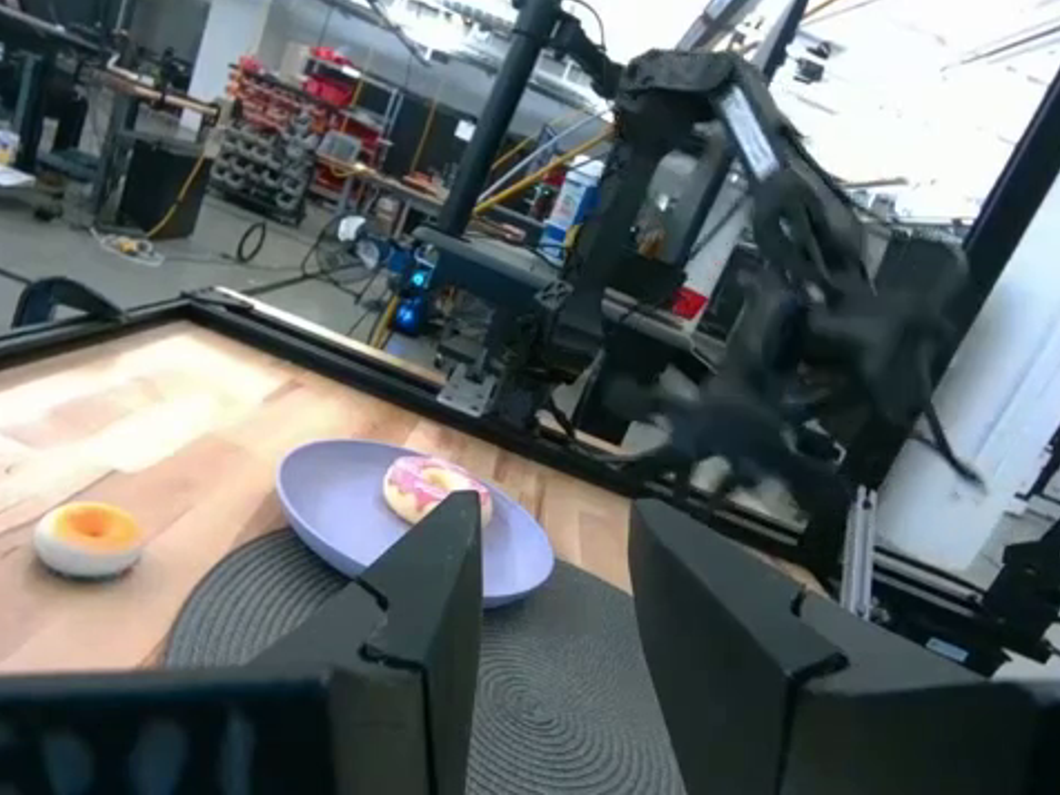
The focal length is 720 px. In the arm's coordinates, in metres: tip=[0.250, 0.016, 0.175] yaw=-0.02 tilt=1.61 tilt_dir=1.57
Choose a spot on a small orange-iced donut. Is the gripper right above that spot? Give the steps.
Small orange-iced donut: pixel (85, 531)
Spot straight below the gripper: below the picture
Gap right in the picture ≈ -0.158 m
Gap up in the picture ≈ 0.218 m
Picture right, in the arm's axes = (cos(yaw), sin(yaw)) = (cos(-0.02), sin(-0.02)) = (1.000, -0.020)
Picture up, in the arm's axes = (-sin(yaw), cos(yaw)) = (0.020, 1.000)
Move = gap right * picture right + gap up * picture up = -0.158 * (1.000, -0.020) + 0.218 * (0.020, 1.000) = (-0.154, 0.221) m
Goal = tip + move = (0.250, 0.016) + (-0.154, 0.221) = (0.096, 0.237) m
Length of the move = sqrt((-0.154)^2 + 0.221^2) = 0.269 m
Lined up (within 0.02 m)? 0.269 >= 0.02, so no
